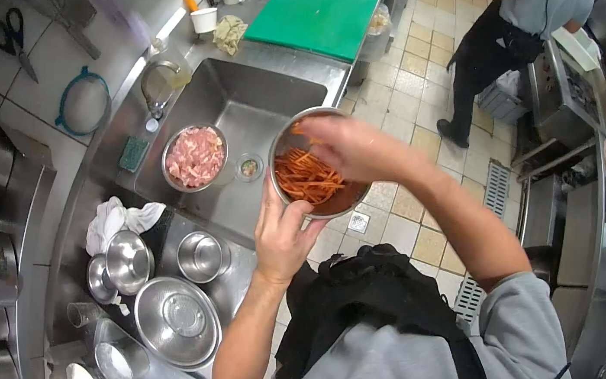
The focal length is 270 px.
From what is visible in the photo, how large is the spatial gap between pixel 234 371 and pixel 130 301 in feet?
1.808

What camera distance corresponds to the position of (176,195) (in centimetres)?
101.6

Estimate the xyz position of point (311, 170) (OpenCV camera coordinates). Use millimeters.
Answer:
(15, -32, 451)

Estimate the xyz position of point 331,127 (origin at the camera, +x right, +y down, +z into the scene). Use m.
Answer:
(0.034, -0.074, 0.314)

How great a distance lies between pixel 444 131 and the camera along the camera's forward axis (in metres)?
1.654

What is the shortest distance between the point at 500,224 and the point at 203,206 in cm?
100.5

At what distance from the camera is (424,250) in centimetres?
148.0

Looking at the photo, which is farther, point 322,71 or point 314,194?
point 322,71

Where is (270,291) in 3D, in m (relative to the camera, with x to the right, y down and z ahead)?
(-0.047, 0.150, 0.370)

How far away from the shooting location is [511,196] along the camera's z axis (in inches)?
62.31

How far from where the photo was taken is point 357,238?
5.097 ft

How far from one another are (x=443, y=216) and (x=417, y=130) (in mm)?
1603

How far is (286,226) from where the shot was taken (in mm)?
340

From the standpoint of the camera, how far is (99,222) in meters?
0.650

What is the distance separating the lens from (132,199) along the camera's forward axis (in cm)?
68.7

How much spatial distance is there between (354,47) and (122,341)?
1.164 m

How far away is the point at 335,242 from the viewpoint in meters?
1.574

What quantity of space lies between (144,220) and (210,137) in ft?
1.101

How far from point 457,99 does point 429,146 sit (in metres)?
0.387
